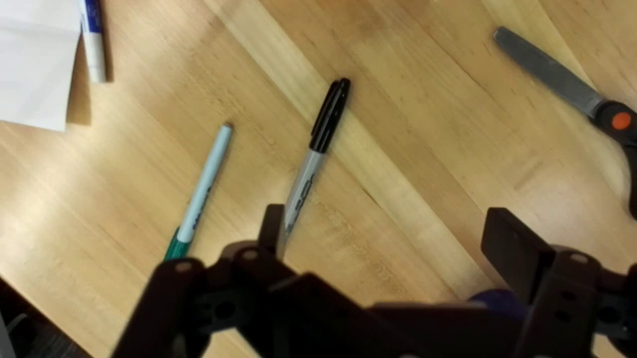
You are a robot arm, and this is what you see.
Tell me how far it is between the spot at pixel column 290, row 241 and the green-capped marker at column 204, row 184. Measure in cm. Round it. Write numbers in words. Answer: seven centimetres
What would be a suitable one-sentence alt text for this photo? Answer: A dark robotic gripper hovers over a wooden table scattered with markers, a pair of scissors and a piece of white paper.
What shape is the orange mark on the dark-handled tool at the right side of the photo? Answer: The orange mark is round, like a small disc.
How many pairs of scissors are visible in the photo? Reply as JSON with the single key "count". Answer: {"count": 1}
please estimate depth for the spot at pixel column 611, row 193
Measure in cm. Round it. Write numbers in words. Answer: twenty-six centimetres
